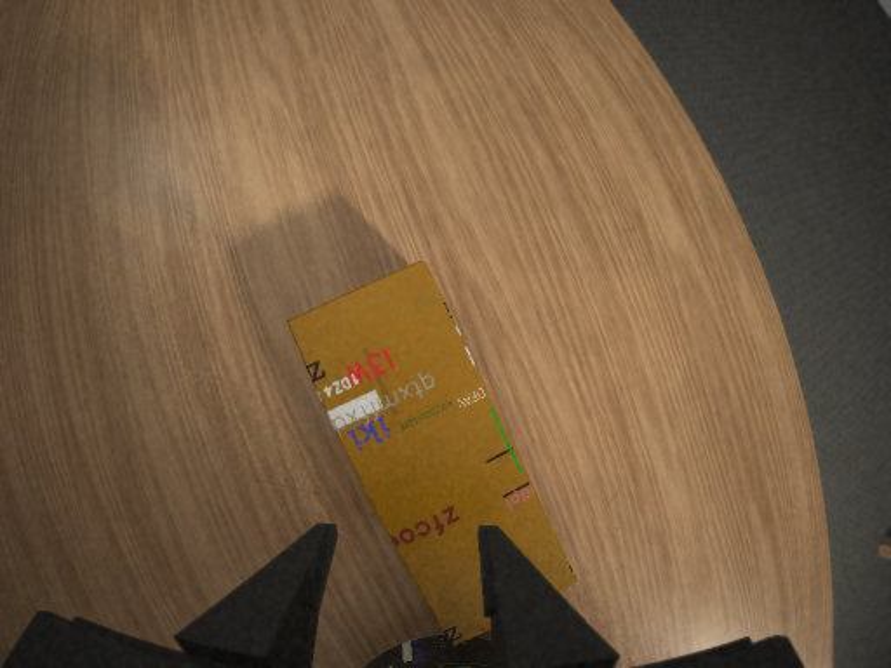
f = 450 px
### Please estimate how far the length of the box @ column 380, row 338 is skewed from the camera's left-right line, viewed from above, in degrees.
64 degrees.

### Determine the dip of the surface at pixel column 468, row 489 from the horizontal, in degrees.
0 degrees.

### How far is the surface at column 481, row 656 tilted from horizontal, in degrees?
90 degrees.

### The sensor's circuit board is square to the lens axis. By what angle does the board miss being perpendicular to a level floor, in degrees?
80 degrees.

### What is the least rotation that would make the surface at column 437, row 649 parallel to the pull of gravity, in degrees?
0 degrees.

